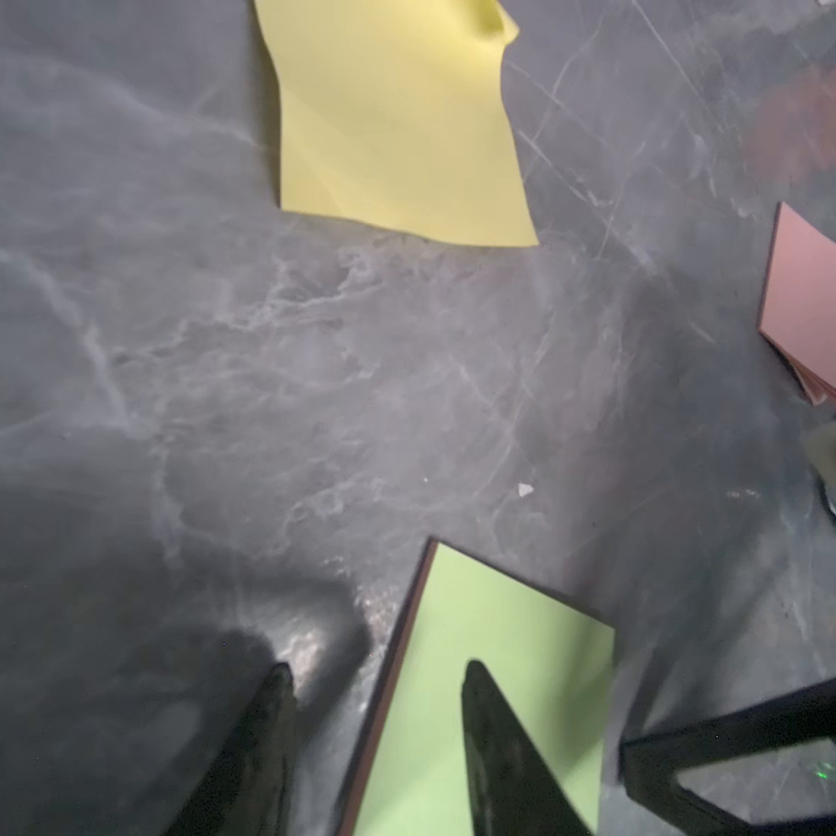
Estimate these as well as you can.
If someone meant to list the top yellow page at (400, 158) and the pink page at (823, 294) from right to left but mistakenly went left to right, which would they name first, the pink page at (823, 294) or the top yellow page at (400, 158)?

the top yellow page

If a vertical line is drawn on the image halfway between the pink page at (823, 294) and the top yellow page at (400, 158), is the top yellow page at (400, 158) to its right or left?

left

